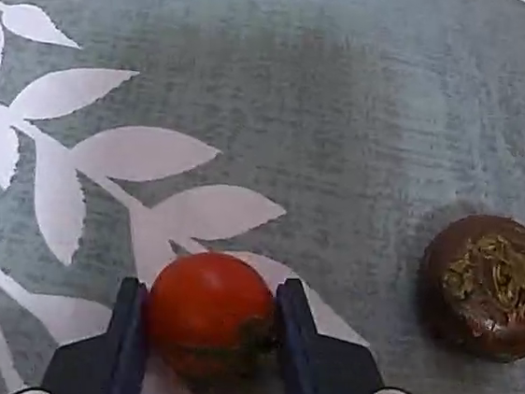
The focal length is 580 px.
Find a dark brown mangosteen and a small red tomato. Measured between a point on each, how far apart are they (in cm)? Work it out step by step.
Dark brown mangosteen: at (493, 287), depth ≈ 12.4 cm
Small red tomato: at (207, 322), depth ≈ 10.8 cm
Difference across the image ≈ 6.9 cm
Depth difference = 12.4 − 10.8 = 1.6 cm
Total distance = √(difference across the image² + depth difference²) = √(6.9² + 1.6²) = 7.1 cm
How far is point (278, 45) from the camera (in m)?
0.192
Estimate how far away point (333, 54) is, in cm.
19.3
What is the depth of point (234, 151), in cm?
16.1
